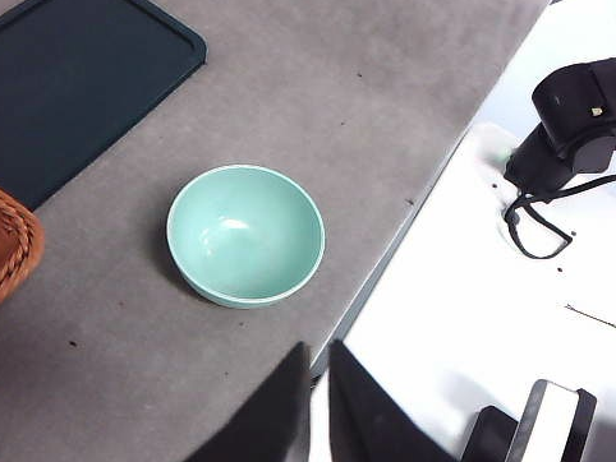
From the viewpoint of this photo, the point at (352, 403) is 93 millimeters away.
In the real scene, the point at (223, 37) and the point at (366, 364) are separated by 364 millimeters, point to point.
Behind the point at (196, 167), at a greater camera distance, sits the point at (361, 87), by 96 millimeters.
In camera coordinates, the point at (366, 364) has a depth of 473 millimeters.
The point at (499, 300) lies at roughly 530 millimeters from the camera.
